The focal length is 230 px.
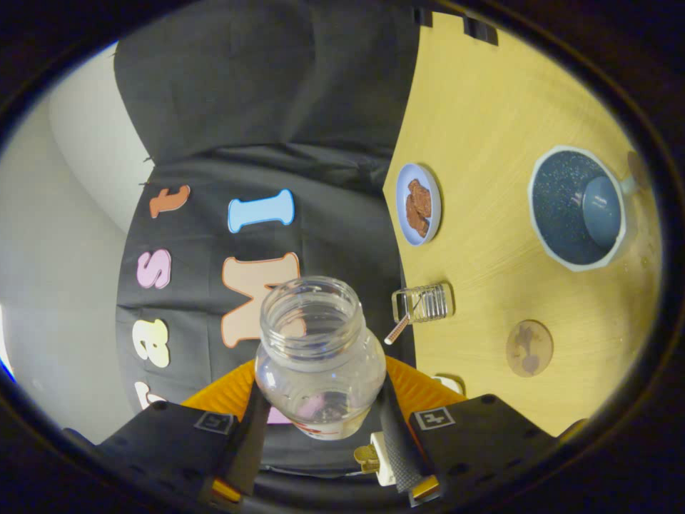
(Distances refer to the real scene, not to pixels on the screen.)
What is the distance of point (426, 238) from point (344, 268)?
1.169 ft

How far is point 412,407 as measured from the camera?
7.8 centimetres

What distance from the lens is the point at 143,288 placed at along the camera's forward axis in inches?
29.78

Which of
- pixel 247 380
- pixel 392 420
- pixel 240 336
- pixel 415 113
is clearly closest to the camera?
pixel 392 420

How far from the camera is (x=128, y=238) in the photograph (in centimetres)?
89.2

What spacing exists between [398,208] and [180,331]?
88.7 cm

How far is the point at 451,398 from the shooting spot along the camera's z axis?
0.079m

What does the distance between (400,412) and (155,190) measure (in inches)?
63.99

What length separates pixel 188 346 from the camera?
0.655 metres

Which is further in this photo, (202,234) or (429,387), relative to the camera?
(202,234)

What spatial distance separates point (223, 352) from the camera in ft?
2.118

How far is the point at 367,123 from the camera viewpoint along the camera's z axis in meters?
0.887

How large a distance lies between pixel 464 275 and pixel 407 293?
0.110m

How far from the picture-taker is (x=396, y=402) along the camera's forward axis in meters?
0.083

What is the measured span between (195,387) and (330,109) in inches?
54.67

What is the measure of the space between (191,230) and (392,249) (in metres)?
0.838

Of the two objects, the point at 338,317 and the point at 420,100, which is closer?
the point at 338,317

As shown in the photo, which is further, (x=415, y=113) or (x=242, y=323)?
(x=242, y=323)

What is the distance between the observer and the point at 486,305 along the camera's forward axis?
0.291 meters

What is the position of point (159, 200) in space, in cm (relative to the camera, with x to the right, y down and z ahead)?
(-102.9, -38.8, 99.3)

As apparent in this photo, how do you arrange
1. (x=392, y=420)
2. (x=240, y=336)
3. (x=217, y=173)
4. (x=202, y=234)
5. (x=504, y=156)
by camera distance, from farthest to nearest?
1. (x=217, y=173)
2. (x=202, y=234)
3. (x=240, y=336)
4. (x=504, y=156)
5. (x=392, y=420)

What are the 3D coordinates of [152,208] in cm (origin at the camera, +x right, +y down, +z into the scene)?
(-106.5, -33.6, 97.3)

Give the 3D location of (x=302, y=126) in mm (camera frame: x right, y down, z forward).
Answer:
(-175, -697, 918)
